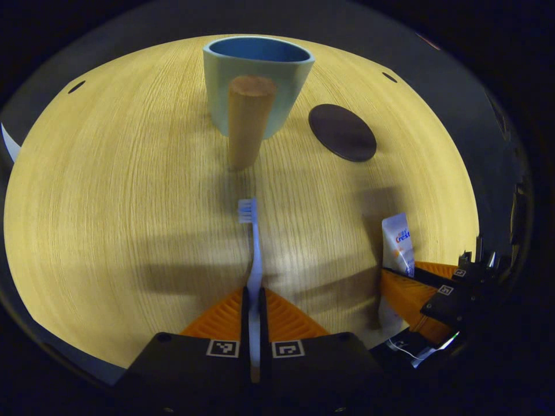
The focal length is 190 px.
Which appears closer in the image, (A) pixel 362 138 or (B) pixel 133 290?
(B) pixel 133 290

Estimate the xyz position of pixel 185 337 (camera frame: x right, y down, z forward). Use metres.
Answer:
(-0.039, 0.068, 0.056)

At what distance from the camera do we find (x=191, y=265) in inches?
5.40

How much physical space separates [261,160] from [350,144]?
11.8 centimetres

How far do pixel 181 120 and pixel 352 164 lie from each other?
0.663ft

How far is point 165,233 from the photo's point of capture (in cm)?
13.8

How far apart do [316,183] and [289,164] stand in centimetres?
3.4

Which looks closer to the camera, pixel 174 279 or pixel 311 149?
pixel 174 279

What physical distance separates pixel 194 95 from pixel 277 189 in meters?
0.17

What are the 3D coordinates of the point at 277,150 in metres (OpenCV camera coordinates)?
(0.001, -0.066, 0.179)

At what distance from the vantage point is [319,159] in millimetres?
187

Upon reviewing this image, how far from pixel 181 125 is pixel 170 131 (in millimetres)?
15

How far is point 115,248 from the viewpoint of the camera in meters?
0.12

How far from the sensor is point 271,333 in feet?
0.24

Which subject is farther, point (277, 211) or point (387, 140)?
point (387, 140)

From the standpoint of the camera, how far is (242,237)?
15.3 centimetres

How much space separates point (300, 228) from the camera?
16.7 cm

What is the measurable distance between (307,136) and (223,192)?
0.12 m

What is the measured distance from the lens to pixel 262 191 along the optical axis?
0.17m

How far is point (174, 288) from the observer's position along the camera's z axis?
0.421 ft

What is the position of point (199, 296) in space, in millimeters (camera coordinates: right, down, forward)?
(-65, 88, 132)
